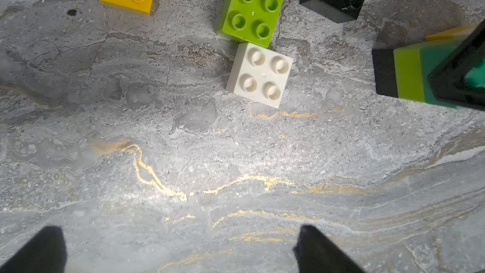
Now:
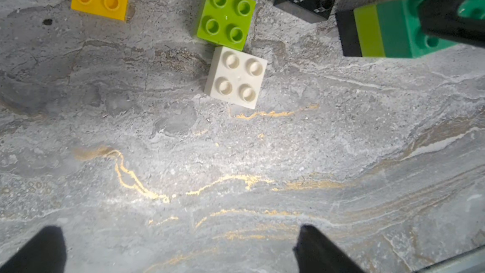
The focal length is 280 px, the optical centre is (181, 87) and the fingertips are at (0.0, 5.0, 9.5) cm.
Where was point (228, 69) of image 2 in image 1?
[253, 66]
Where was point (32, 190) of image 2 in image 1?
[50, 181]
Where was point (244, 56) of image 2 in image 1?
[270, 53]
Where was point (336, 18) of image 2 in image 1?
[363, 19]
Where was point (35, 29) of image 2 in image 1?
[59, 19]
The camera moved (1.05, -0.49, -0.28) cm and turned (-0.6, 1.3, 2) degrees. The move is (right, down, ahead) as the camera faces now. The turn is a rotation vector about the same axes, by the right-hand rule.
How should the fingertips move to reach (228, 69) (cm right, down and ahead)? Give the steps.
In image 1: (253, 66)
Lens distortion: small
Corrected for the turn = (253, 66) rotated by (0.6, -1.3, -2) degrees = (246, 61)
Parallax in x = 246 − 228 = 18 px
Pixels from centre = 246 − 181 = 65 px
Depth = (focal length × move right − pixels from centre × move ahead) / parallax = (280 × 1.05 − 65 × (-0.28)) / 18 = (294 − (-18.2)) / 18 = 312.2 / 18 = 17.3 cm
Right of the camera = (x − centre x) × depth / focal length = (228 − 181) × 17.3 / 280 = 2.9 cm
Down from the camera = (y − centre y) × depth / focal length = (69 − 87) × 17.3 / 280 = -1.1 cm
From the fingertips = (right, down, depth) − fingertips = (2.9, -1.1, 17.3) − (0.0, 5.0, 9.5) = (2.9, -6.1, 7.8) cm
Would closing now pinch that exact spot? no
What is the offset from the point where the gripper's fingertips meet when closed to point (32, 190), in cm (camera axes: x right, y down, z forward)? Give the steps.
In image 1: (50, 181)
Lens distortion: small
Corrected for the turn = (50, 181) rotated by (0.6, -1.3, -2) degrees = (46, 183)
Parallax in x = 46 − 32 = 14 px
Pixels from centre = 46 − 181 = -135 px
Depth = (focal length × move right − pixels from centre × move ahead) / parallax = (280 × 1.05 − (-135) × (-0.28)) / 14 = (294 − 37.8) / 14 = 256.2 / 14 = 18.3 cm
Right of the camera ≈ -9.7 cm
Down from the camera ≈ 6.3 cm
From the fingertips = (right, down, depth) − fingertips = (-9.7, 6.3, 18.3) − (0.0, 5.0, 9.5) = (-9.7, 1.3, 8.8) cm
Would closing now pinch that exact spot? no
